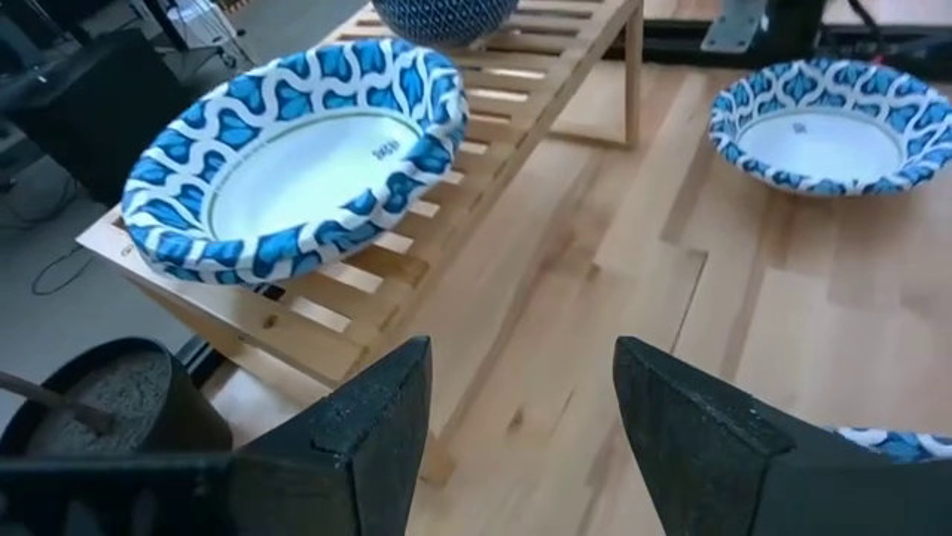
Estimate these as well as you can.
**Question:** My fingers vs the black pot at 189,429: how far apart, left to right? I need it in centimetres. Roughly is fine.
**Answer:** left by 22

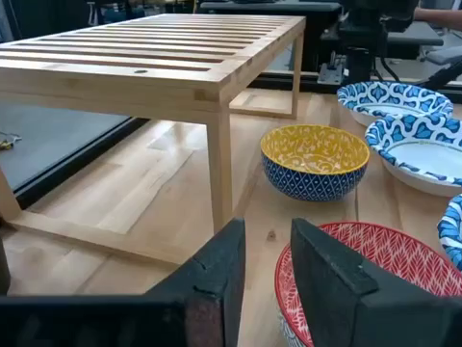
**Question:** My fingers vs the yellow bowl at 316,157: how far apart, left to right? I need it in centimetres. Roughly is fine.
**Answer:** right by 9

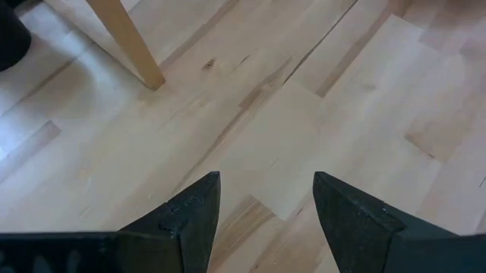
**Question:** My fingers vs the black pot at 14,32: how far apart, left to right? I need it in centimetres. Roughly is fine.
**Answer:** left by 28

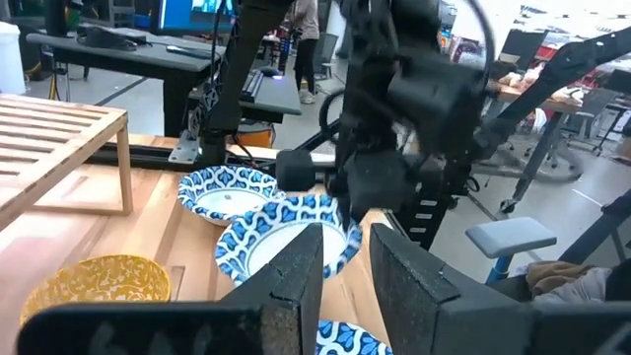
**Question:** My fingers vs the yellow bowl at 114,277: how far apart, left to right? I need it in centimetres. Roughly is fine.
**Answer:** left by 24

